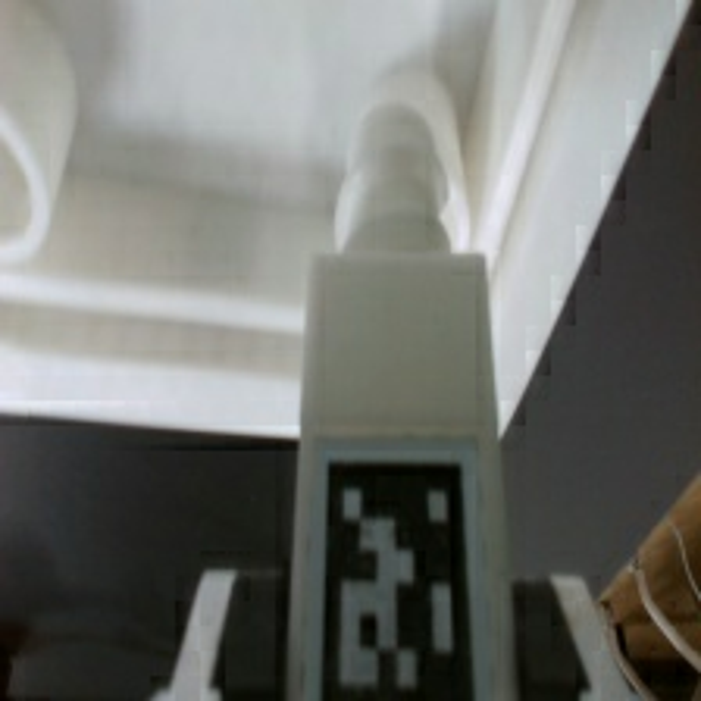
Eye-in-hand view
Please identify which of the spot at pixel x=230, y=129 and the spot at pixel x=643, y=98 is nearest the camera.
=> the spot at pixel x=643, y=98
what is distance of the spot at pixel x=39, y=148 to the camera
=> 13 cm
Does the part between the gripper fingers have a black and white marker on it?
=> Yes, there is a blocky black and white pattern on its face.
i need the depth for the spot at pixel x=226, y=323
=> 16 cm
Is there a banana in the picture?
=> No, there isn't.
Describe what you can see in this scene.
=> A gripper holds a pale, squared piece with a blocky marker on it, and its narrower rounded end points towards a large white part with raised edges. The surface around it is dark, and something brown with pale cords or lines shows at the lower right.
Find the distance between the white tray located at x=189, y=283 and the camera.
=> 15 cm
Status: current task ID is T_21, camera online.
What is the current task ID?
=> The current task ID is T_21.
